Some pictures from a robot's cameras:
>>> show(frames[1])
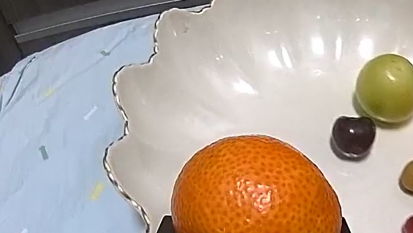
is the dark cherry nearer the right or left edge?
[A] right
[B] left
[A]
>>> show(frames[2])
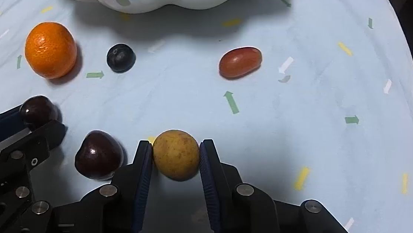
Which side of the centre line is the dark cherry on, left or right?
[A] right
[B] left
[B]
